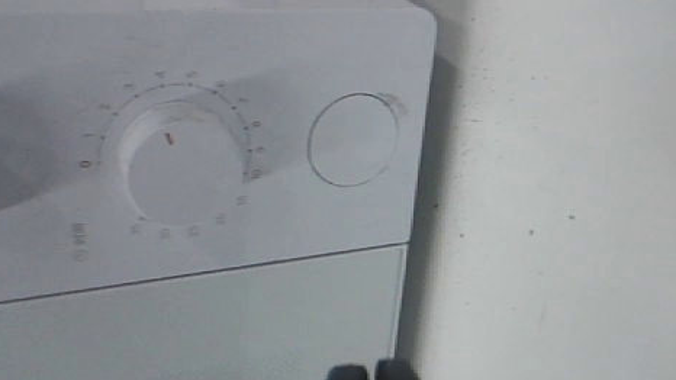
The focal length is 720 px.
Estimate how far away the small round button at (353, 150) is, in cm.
26.1
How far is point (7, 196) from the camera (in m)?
0.221
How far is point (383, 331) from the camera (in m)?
0.300
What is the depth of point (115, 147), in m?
0.221
